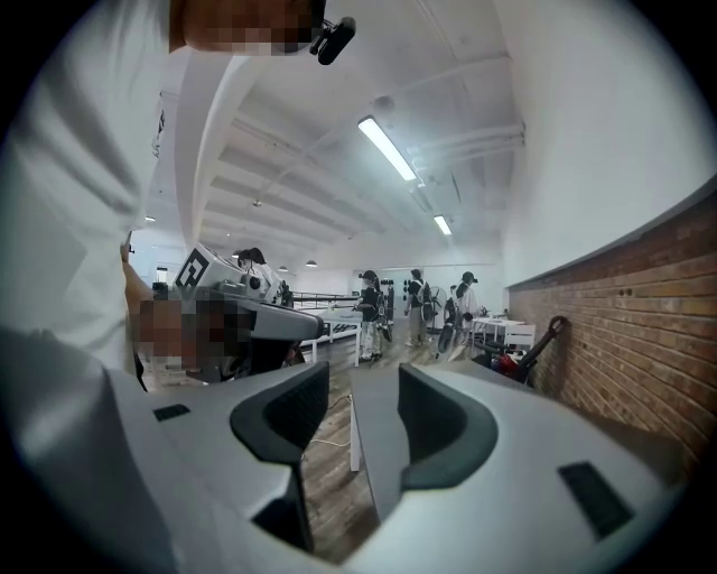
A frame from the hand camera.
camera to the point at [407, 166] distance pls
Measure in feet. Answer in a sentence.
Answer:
From the lens, the point at [407, 166] is about 6.7 feet away.
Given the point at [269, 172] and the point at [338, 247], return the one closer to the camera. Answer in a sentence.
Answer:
Between the point at [269, 172] and the point at [338, 247], the one more in the foreground is the point at [269, 172].
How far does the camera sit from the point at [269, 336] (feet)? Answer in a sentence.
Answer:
From the lens, the point at [269, 336] is about 0.5 feet away.
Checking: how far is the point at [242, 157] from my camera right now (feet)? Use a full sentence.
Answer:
The distance from the camera to the point at [242, 157] comes out to 7.9 feet.
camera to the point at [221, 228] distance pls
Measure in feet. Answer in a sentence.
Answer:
The point at [221, 228] has a depth from the camera of 16.4 feet.
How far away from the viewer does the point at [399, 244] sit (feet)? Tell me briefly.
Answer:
The point at [399, 244] is at a depth of 18.6 feet.
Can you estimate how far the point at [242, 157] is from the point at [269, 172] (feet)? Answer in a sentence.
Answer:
The Euclidean distance from the point at [269, 172] to the point at [242, 157] measures 2.1 feet.
